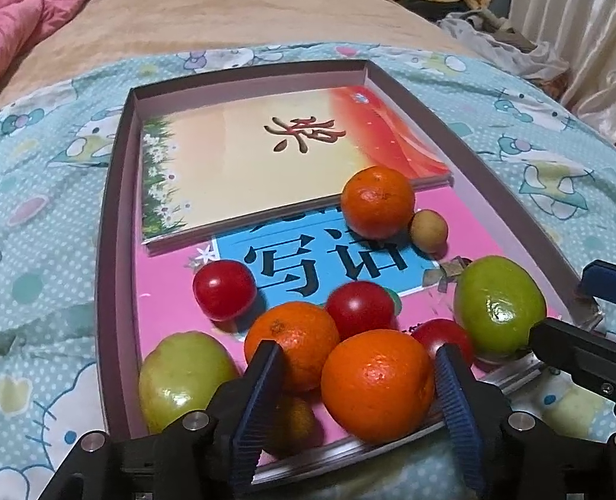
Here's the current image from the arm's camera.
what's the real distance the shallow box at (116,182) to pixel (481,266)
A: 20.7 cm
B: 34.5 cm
A
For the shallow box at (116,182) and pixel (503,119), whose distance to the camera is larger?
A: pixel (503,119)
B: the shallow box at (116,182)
A
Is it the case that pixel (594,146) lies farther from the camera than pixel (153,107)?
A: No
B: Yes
B
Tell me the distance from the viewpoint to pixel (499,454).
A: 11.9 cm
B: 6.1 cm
B
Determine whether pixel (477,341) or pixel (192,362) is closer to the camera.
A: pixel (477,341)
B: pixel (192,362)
B
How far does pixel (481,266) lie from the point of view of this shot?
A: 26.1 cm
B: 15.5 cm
B
